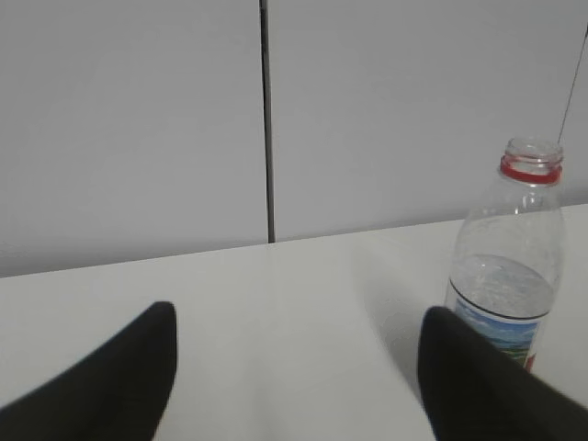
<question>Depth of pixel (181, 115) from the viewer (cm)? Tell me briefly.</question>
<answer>Somewhere near 48.6 centimetres.</answer>
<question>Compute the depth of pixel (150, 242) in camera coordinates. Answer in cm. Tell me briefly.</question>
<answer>Roughly 55.3 centimetres from the viewpoint.</answer>
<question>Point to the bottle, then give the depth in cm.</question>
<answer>(511, 267), 26.6 centimetres</answer>
